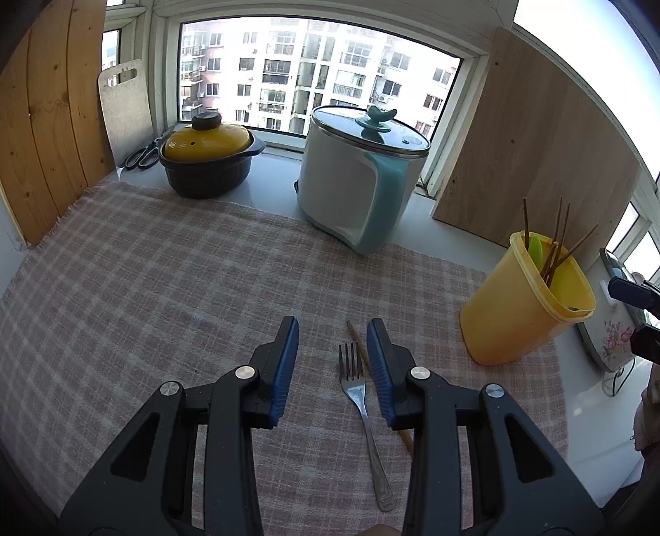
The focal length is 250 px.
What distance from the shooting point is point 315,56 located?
1.298ft

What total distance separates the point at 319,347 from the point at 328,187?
0.618 feet

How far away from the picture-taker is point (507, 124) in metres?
0.317

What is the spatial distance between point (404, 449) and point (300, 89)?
0.625 metres

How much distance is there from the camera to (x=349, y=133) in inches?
10.26

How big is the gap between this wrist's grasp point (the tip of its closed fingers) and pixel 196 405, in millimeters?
81

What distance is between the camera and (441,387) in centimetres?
6.7

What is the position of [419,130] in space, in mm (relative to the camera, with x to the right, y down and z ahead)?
(193, -283, 477)

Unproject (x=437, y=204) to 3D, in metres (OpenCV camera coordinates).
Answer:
(0.200, -0.105, 0.442)

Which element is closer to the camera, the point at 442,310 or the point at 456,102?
the point at 442,310

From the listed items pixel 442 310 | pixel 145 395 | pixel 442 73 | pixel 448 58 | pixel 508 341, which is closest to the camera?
pixel 145 395

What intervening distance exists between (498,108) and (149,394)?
615 mm

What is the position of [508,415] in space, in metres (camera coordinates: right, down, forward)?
(0.053, 0.046, 0.051)

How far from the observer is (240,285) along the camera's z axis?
27.4 centimetres

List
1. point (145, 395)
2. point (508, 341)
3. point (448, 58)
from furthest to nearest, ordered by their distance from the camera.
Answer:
point (448, 58)
point (508, 341)
point (145, 395)

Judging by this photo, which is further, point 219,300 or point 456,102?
point 456,102

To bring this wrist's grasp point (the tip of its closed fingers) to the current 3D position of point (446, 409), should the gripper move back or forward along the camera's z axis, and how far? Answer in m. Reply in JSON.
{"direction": "back", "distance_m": 0.072}

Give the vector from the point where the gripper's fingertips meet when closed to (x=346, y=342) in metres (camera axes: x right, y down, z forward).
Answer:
(0.017, 0.050, 0.125)

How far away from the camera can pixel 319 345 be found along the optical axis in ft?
0.812

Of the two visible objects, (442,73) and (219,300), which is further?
(442,73)

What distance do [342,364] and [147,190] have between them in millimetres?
418

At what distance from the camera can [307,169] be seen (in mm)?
323

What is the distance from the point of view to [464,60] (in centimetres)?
32.6

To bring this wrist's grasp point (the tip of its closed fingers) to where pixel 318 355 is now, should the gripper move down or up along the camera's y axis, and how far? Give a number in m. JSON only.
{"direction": "down", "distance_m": 0.060}

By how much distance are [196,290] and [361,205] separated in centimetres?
21.4

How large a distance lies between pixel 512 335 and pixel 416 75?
1.593ft

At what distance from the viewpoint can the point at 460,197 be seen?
42.1cm
